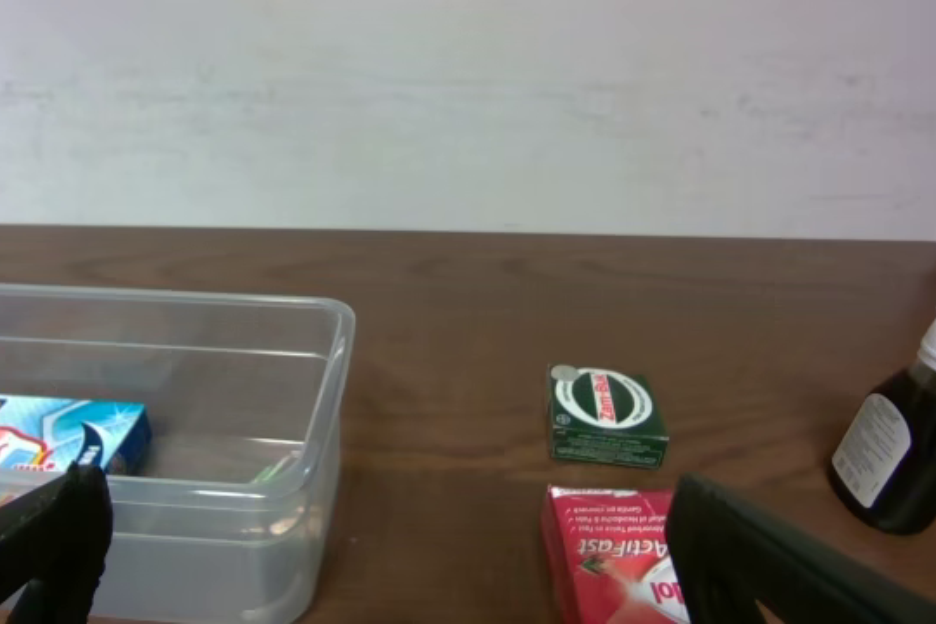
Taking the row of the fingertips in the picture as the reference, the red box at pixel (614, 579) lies below it.
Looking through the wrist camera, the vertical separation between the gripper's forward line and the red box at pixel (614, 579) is 0.121 meters down.
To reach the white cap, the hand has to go right.
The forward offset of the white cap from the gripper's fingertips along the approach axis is 0.154 meters.
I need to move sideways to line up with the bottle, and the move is 0.243 meters right.
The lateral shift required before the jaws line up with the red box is 0.090 meters right.
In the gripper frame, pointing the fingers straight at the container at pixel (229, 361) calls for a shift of 0.089 meters left and 0.084 meters down.
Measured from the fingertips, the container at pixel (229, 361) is 0.234 meters away.
